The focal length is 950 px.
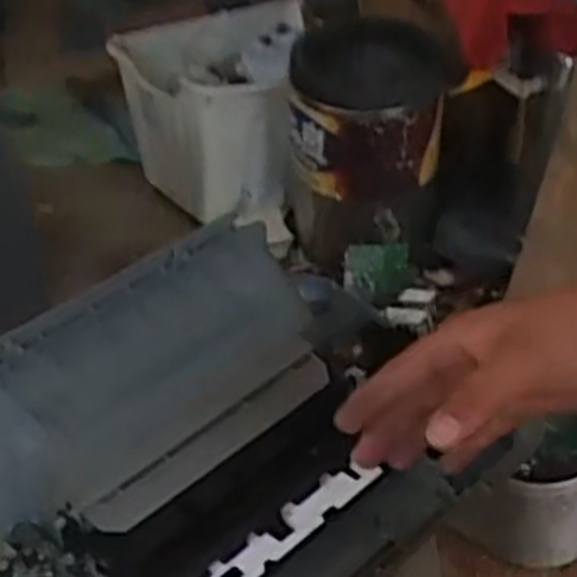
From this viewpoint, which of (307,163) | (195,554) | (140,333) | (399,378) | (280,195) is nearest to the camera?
(399,378)

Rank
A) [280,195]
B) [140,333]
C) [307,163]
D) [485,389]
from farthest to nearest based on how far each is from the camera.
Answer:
[280,195] → [307,163] → [140,333] → [485,389]

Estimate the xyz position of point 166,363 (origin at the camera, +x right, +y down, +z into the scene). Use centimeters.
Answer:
(-9.1, 5.6, 71.0)

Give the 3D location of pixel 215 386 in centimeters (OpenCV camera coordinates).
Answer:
(-5.5, 7.4, 71.3)

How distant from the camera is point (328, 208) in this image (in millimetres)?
1546

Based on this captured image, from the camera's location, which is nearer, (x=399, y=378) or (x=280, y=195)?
(x=399, y=378)

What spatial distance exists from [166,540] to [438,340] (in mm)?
260

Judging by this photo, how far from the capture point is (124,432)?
2.195ft

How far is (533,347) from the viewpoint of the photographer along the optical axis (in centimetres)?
41.1

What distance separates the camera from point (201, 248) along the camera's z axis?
757 millimetres

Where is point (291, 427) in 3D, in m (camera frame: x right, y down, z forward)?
(0.003, 0.104, 0.701)

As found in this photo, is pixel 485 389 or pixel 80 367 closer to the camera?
pixel 485 389

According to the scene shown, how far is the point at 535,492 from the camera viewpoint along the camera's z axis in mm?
1004

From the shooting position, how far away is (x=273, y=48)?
5.928ft

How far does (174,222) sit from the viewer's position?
75.66 inches

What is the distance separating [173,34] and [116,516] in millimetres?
1649

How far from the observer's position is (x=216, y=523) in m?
0.635

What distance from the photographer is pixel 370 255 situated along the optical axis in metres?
1.570

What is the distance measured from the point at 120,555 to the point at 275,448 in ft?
0.456

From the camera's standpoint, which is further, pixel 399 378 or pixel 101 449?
pixel 101 449

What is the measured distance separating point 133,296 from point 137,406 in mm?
90

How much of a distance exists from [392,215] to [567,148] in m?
0.398

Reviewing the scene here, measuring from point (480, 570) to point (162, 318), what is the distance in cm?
56.6
